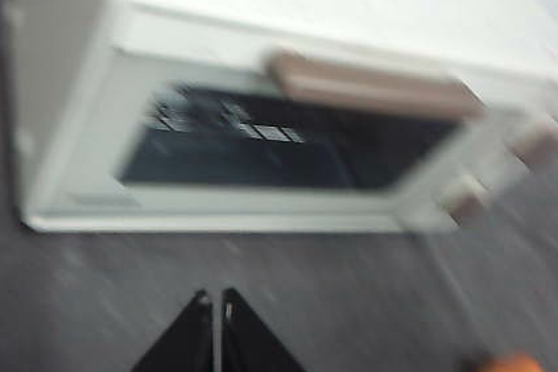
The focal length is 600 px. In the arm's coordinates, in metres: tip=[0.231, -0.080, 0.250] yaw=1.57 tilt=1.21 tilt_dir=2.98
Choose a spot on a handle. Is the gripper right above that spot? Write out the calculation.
Handle: pixel (306, 81)
Spot straight below the gripper: below the picture
Error right in the picture: about 0.058 m
Error up in the picture: about 0.150 m
Picture right, in the arm's axes = (cos(yaw), sin(yaw)) = (cos(1.57), sin(1.57)) = (0.001, 1.000)
Picture up, in the arm's axes = (-sin(yaw), cos(yaw)) = (-1.000, 0.001)
Move = error right * picture right + error up * picture up = 0.058 * (0.001, 1.000) + 0.150 * (-1.000, 0.001) = (-0.150, 0.058) m
New position = tip + move = (0.231, -0.080) + (-0.150, 0.058) = (0.081, -0.022) m
Distance to move = sqrt((-0.150)^2 + 0.058^2) = 0.161 m
Lined up (within 0.02 m)? 0.161 >= 0.02, so no
